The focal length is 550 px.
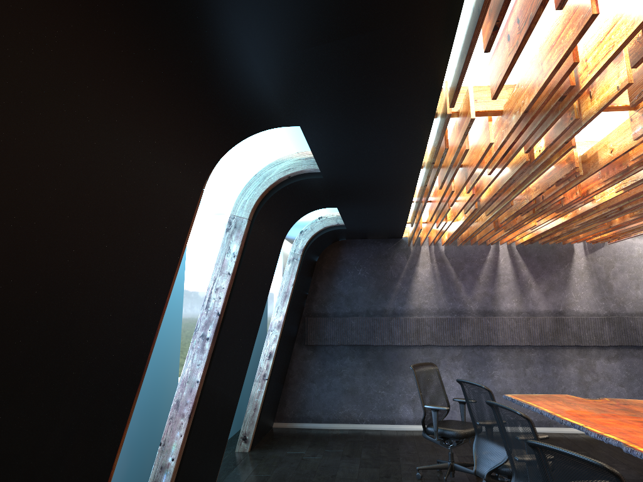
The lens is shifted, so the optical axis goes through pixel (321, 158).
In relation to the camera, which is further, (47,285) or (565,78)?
(565,78)

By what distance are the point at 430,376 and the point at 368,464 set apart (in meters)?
1.36

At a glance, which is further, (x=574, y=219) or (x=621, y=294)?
(x=621, y=294)

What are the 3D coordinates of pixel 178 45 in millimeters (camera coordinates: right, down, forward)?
(-629, -498, 2426)

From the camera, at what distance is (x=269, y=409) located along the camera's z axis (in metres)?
8.26

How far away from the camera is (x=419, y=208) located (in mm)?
6424

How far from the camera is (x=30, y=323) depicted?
2.17m

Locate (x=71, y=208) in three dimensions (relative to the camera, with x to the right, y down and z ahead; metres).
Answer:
(-1.03, 0.21, 2.26)

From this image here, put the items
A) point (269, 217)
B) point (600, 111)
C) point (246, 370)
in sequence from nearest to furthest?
point (600, 111) < point (269, 217) < point (246, 370)

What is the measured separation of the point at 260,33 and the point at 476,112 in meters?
1.72

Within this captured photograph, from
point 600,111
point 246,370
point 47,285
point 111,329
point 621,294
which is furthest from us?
point 621,294

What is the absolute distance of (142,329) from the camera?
10.5 feet

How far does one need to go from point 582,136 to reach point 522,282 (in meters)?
4.33

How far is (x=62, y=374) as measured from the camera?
8.12 ft

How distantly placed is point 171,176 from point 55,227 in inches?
38.0

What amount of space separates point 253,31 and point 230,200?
6518 mm

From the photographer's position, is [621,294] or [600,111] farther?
[621,294]

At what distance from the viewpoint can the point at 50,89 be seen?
1.98m

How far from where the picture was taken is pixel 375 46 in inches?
101

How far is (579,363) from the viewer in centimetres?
882

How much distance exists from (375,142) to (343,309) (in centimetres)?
606

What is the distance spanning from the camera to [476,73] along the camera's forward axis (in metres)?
4.12

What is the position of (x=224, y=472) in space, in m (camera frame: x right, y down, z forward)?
(-1.15, 3.73, 6.52)
